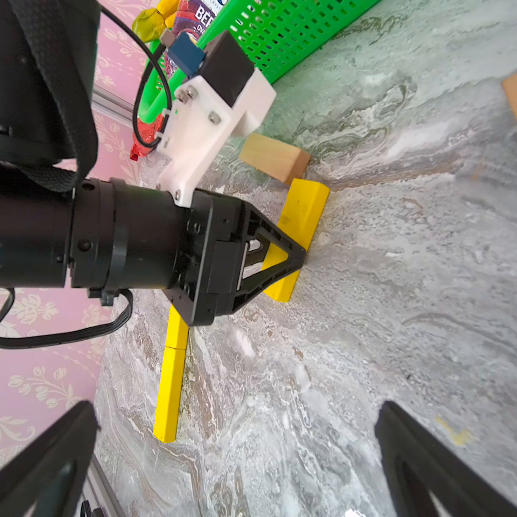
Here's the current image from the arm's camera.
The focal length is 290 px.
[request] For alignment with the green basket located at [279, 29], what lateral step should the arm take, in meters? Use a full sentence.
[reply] To line the gripper up with the green basket located at [279, 29], it needs to move 0.037 meters right.
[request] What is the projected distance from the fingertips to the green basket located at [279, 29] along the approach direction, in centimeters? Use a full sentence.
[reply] The forward offset of the green basket located at [279, 29] from the gripper's fingertips along the tool axis is 23.1 centimeters.
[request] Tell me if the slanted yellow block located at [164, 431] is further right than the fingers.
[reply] no
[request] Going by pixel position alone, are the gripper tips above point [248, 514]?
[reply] Yes.
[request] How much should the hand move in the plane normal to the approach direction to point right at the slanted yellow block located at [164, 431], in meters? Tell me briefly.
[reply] Move the gripper 0.076 meters left and 0.218 meters down.
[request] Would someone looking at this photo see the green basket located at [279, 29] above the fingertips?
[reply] Yes.
